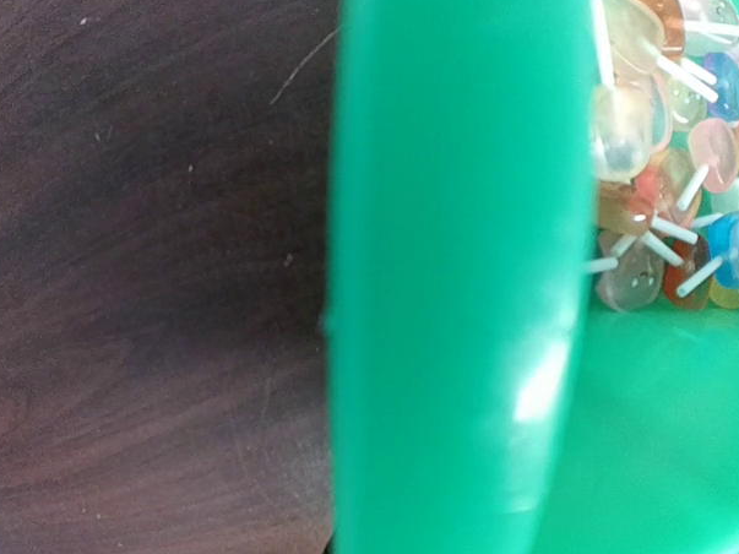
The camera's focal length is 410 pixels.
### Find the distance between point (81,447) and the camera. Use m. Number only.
0.150

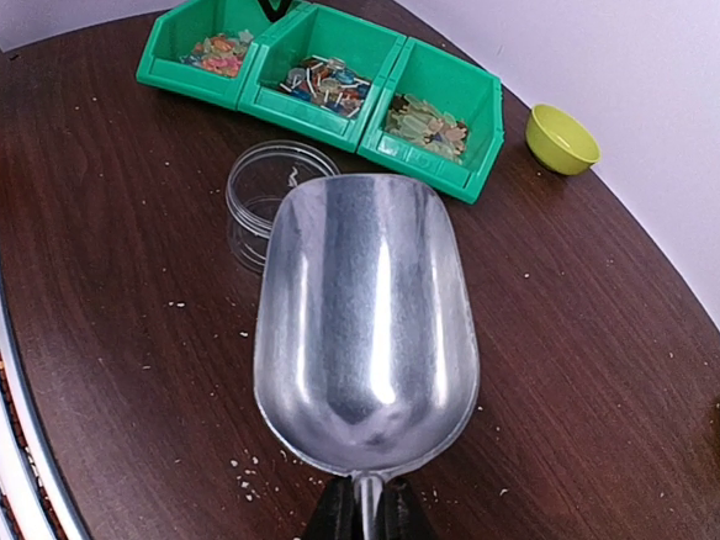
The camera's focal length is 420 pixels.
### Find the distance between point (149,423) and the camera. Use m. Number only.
0.227

